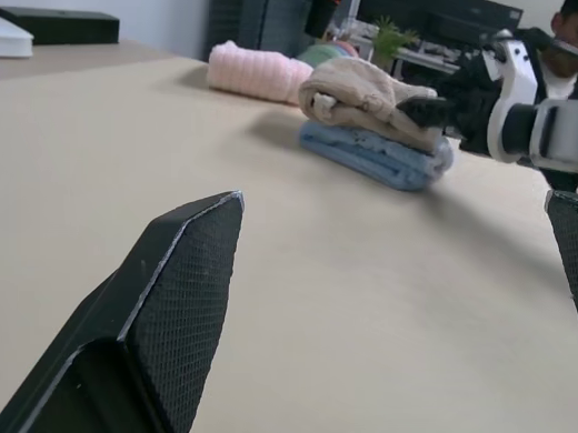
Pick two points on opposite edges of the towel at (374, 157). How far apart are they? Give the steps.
Real size ~ 14.7 cm
Edge pixels: (309, 150), (451, 166)
Size in pixels = sqrt((451 - 309)**2 + (166 - 150)**2) = 143 px
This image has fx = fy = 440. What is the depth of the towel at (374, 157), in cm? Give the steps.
Depth = focal length * real size / size in pixels = 440 * 14.7 / 143 = 45.2 cm
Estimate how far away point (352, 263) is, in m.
0.269
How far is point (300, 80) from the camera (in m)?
0.592
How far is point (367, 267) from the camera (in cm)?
27.0
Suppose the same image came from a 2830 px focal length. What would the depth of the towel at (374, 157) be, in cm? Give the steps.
Depth = focal length * real size / size in pixels = 2830 * 14.7 / 143 = 290.9 cm
